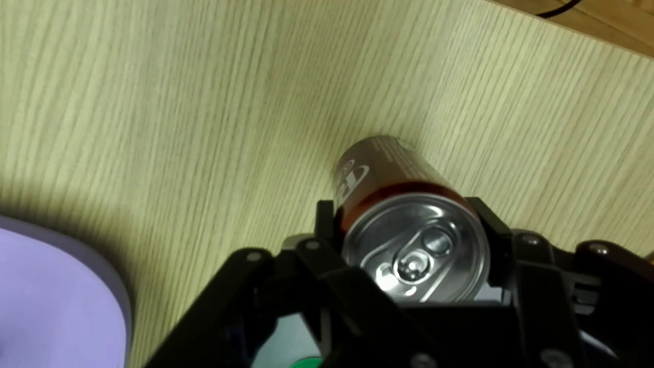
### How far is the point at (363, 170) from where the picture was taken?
16.0 centimeters

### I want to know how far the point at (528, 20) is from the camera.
20.4 centimeters

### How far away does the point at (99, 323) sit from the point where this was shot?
25.6 centimeters

